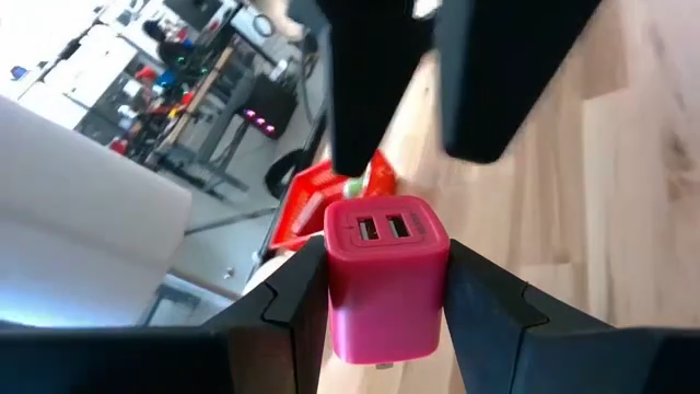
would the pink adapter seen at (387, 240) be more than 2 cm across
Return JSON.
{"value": true}
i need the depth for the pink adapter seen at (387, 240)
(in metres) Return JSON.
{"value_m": 0.093}
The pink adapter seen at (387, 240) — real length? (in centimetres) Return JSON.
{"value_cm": 5.0}
